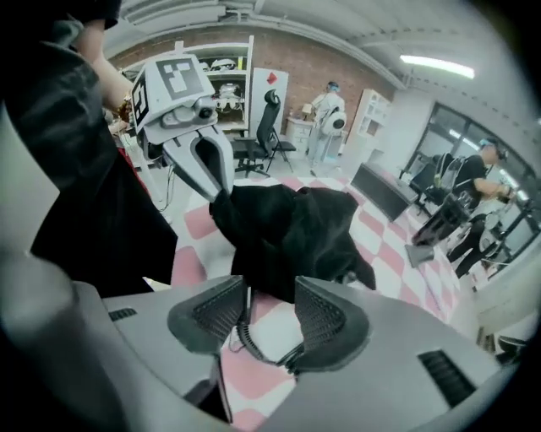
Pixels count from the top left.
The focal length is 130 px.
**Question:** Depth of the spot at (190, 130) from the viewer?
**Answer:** Approximately 13.0 centimetres.

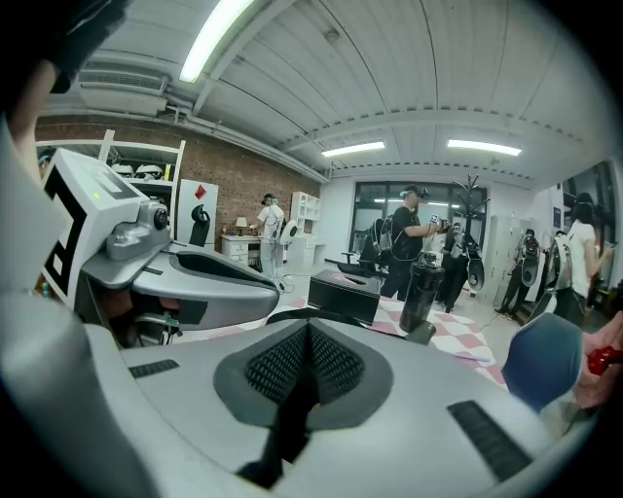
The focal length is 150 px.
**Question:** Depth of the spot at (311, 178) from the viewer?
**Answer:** Approximately 429.8 centimetres.

